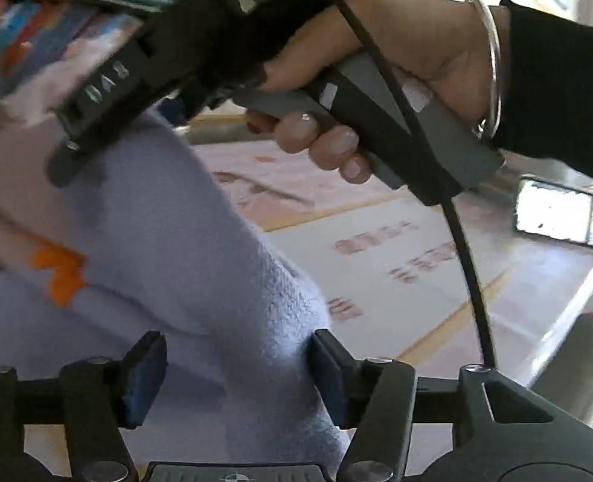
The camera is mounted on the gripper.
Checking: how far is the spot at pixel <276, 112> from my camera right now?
19.6 centimeters
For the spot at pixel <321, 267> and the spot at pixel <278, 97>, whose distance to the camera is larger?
the spot at pixel <321, 267>
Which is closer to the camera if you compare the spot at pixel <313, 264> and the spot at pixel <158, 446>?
the spot at pixel <158, 446>
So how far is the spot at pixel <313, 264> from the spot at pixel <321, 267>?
0.8 centimeters
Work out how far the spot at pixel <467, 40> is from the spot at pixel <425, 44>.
1.9 centimeters
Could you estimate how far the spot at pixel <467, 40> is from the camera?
16.4 centimeters
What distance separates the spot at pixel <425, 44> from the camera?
16.5 centimeters
